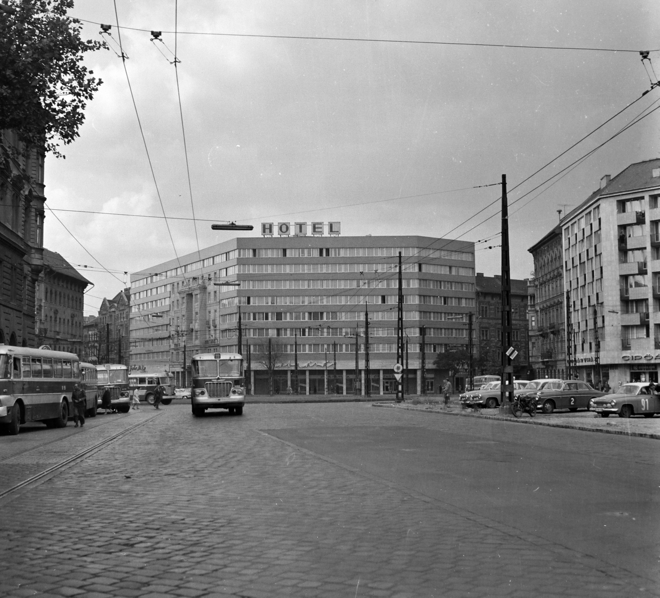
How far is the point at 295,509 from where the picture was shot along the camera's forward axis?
9.21 metres

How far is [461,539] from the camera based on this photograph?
24.4 ft

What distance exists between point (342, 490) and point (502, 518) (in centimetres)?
272

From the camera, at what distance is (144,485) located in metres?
11.6

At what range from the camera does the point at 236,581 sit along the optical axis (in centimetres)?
594

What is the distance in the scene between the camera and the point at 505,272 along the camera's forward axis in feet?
112

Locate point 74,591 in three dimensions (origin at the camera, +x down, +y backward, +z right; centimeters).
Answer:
(202, -573, -177)

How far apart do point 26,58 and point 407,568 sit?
1441cm

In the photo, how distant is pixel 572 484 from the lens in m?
11.3

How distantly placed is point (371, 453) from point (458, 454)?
68.0 inches

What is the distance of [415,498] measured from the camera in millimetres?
9969

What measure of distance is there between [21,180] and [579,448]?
1411 centimetres

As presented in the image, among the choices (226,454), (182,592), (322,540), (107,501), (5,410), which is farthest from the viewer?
(5,410)

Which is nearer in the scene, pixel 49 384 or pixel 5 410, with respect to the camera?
pixel 5 410

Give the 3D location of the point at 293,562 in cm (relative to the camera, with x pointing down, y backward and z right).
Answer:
(208, -652, -28)

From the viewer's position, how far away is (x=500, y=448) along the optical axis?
17.7 metres

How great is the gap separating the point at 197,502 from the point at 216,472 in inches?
129

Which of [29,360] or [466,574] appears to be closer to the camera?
[466,574]

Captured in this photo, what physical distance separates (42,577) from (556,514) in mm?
5298

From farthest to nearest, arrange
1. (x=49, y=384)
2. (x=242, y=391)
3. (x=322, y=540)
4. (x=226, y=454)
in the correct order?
(x=242, y=391) → (x=49, y=384) → (x=226, y=454) → (x=322, y=540)

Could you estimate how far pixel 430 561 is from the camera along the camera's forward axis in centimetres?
657

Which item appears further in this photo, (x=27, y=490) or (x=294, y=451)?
(x=294, y=451)

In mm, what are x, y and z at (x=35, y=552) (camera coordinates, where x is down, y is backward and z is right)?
(2155, -7031, -2504)
